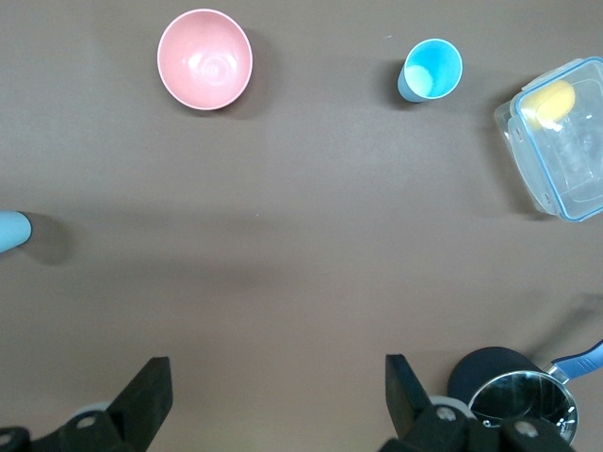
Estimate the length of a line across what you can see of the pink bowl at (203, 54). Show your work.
Real size ≈ 13.4 cm
Edges: (157, 59), (252, 59)
Size in the image = 252 − 157 = 95 px
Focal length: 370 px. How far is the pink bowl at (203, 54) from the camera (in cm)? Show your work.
Depth = focal length × real size / size in the image = 370 × 13.4 / 95 = 52.2 cm
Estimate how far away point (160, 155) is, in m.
0.584
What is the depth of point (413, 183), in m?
0.582
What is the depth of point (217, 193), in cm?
59.1
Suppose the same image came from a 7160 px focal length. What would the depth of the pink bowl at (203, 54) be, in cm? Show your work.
Depth = focal length × real size / size in the image = 7160 × 13.4 / 95 = 1009.9 cm
